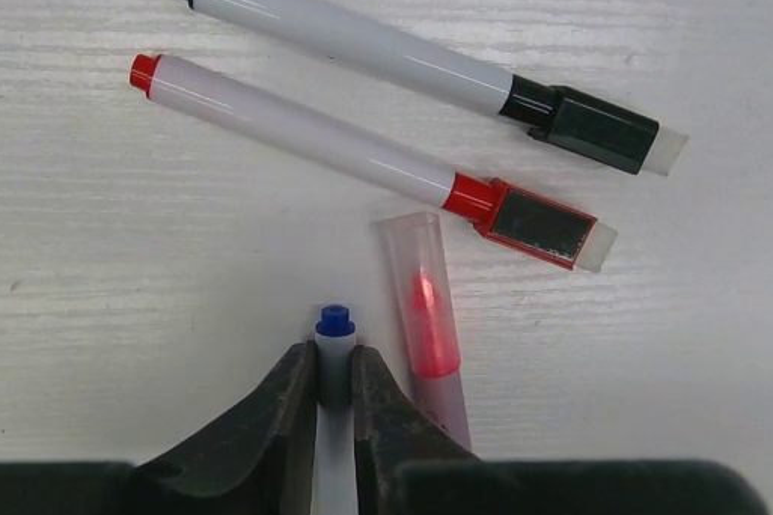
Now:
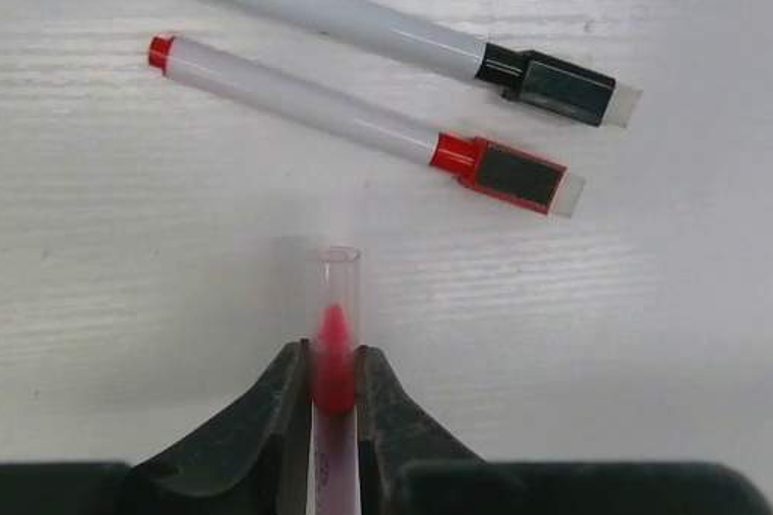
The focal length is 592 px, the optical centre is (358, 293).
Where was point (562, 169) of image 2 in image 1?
[592, 219]
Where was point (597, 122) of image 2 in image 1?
[635, 170]
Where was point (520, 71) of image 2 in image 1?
[550, 109]
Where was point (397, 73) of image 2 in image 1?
[411, 103]
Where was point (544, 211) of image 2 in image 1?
[569, 265]
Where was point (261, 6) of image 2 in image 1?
[259, 25]
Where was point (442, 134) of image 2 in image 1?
[458, 174]
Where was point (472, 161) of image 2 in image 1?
[490, 206]
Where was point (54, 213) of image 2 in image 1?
[26, 241]
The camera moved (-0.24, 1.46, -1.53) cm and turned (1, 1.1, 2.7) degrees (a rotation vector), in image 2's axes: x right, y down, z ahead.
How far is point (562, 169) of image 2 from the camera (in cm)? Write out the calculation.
Match in image 1: (592, 219)
Lens distortion: small
With the camera's turn undone = (592, 219) rotated by (-1, -1.1, -2.7) degrees = (575, 219)
Disparity in y = 219 − 169 = 50 px
Pixels from centre = 219 − 293 = -74 px
Depth = (focal length × move down − pixels from centre × move ahead) ÷ disparity = (592 × 1.46 − (-74) × (-1.53)) ÷ 50 = (864.32 − 113.22) ÷ 50 = 751.1 ÷ 50 = 15.0 cm
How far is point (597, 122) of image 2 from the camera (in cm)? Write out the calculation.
Match in image 1: (635, 170)
Lens distortion: small
With the camera's turn undone = (635, 170) rotated by (-1, -1.1, -2.7) degrees = (615, 169)
Disparity in y = 169 − 122 = 47 px
Pixels from centre = 169 − 293 = -124 px
Depth = (focal length × move down − pixels from centre × move ahead) ÷ disparity = (592 × 1.46 − (-124) × (-1.53)) ÷ 47 = (864.32 − 189.72) ÷ 47 = 674.6 ÷ 47 = 14.4 cm
